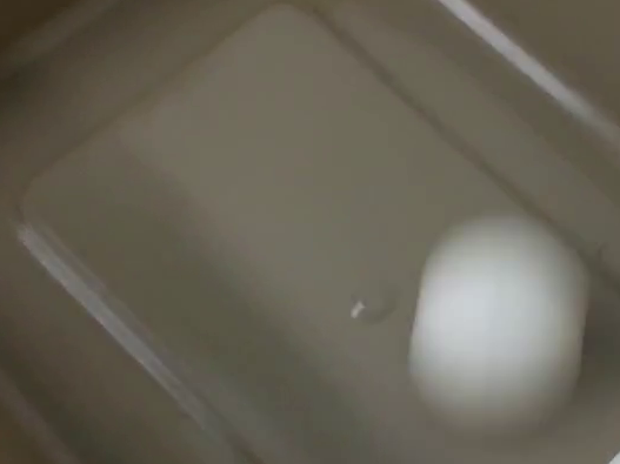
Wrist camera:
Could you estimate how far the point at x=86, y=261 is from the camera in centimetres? Looks like 28.3 centimeters.
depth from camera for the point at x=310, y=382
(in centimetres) I'd estimate 26.2 centimeters.
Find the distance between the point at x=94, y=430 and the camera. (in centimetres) Somewhere near 26.2 centimeters.
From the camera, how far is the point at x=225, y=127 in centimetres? Maybe 29.8 centimeters.
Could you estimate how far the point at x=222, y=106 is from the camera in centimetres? Depth: 30.1 centimeters.
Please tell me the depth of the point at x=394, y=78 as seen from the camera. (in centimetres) 30.1 centimeters from the camera.
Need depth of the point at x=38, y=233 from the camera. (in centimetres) Approximately 28.8 centimeters.
